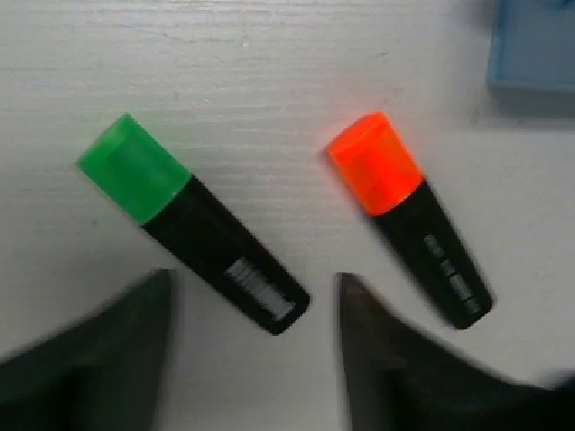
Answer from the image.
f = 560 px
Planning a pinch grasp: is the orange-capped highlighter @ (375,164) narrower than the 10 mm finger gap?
no

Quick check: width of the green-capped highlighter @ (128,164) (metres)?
0.025 m

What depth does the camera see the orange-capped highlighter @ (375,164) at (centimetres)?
21.2 cm

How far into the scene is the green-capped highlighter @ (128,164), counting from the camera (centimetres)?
19.5 cm

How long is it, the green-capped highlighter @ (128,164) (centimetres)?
10.4 cm

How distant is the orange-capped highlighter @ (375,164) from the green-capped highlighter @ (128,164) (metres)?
0.090 m

